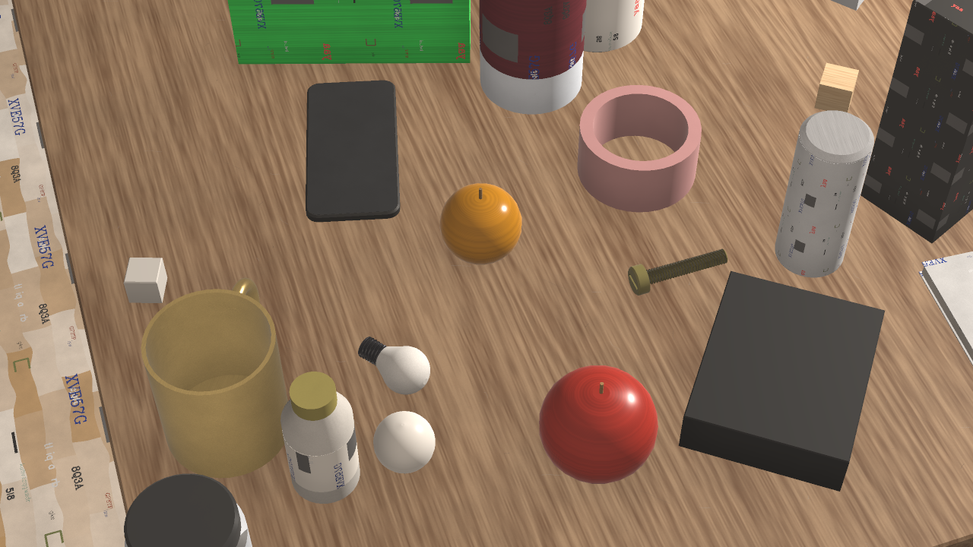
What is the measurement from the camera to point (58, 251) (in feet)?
6.60

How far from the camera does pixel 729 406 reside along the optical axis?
41.74 inches

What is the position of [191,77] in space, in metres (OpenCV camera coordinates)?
(-0.255, -0.169, 1.331)

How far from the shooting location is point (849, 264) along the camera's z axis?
3.910ft

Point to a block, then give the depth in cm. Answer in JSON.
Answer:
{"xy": [145, 280], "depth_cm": 115.1}

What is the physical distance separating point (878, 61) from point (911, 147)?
0.20 metres

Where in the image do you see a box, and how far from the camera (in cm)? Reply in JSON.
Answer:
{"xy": [783, 381], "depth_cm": 107.4}

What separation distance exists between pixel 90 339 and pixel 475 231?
298 mm

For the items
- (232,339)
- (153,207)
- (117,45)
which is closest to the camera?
(232,339)

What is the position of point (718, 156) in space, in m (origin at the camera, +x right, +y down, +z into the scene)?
(0.192, -0.097, 1.267)

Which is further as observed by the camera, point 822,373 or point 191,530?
point 822,373

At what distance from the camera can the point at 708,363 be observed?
42.68 inches

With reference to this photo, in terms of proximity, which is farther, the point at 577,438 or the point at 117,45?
the point at 117,45

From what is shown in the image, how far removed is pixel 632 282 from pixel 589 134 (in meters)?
0.13

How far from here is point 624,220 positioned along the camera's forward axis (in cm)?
122.2

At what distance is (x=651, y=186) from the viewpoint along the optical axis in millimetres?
1205

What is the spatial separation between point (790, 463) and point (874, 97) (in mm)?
400

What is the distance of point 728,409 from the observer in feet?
3.47

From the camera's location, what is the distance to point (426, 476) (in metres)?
1.07
